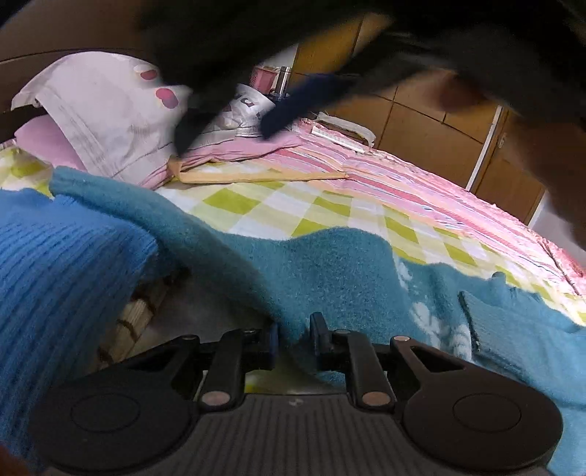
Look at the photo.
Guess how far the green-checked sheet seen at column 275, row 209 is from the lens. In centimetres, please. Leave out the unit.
32.8

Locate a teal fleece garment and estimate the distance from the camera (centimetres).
column 348, row 275, 20.1 cm

